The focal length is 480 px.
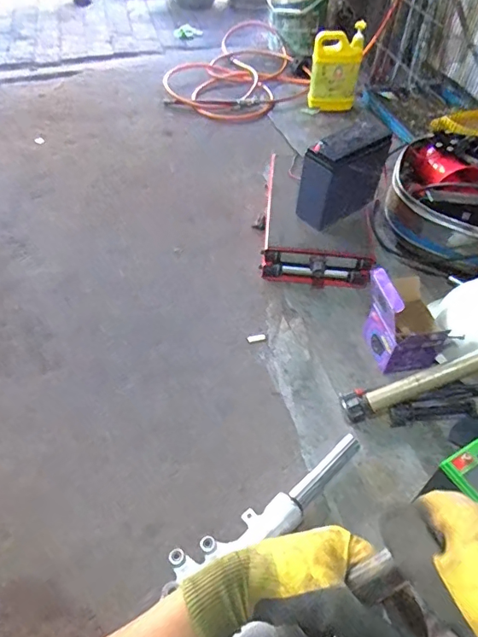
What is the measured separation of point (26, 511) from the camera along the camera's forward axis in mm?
728

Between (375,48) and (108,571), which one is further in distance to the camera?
(375,48)

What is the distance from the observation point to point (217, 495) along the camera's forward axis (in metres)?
0.734

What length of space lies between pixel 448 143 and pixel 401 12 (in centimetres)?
72.6

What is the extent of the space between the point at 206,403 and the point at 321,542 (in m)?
0.484

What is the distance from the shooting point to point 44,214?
118.6cm

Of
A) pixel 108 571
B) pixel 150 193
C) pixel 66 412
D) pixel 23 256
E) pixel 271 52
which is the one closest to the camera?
pixel 108 571

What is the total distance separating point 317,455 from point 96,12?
7.308 ft

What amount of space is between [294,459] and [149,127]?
111.3cm

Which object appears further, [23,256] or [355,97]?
[355,97]

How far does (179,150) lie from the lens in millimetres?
1359

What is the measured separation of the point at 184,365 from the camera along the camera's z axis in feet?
2.983

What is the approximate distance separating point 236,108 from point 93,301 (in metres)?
0.899

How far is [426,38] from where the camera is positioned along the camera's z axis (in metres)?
1.613

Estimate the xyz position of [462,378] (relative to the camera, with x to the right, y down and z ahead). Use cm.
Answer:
(37.3, 10.1, 79.6)

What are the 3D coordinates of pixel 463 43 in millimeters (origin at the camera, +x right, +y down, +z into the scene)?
(742, -909, 1571)

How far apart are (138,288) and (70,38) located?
154.9 cm

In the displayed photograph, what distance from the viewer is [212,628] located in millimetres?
362

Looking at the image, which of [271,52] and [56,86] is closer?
[56,86]

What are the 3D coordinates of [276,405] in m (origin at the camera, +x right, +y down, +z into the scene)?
(0.067, 0.156, 0.855)

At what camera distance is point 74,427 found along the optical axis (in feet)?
2.658

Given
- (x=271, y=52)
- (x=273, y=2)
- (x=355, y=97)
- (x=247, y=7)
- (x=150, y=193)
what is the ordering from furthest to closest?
(x=247, y=7) > (x=271, y=52) > (x=273, y=2) > (x=355, y=97) > (x=150, y=193)

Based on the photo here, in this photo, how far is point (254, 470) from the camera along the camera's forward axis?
2.507 ft
